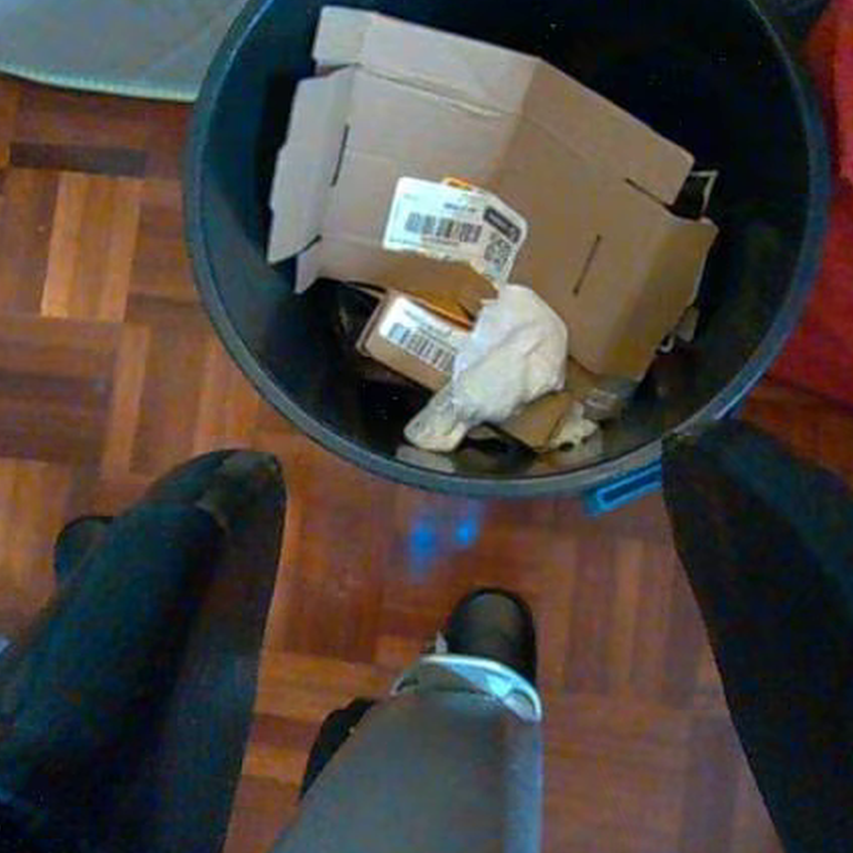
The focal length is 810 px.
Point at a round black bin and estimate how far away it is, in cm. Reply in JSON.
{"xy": [650, 17], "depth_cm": 41.5}
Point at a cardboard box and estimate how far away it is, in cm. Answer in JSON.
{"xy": [416, 111], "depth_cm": 46.9}
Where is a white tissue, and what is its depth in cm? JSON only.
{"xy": [511, 359], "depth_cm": 45.3}
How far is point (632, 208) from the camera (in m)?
0.432
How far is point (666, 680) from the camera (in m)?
0.638
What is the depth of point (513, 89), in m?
0.467
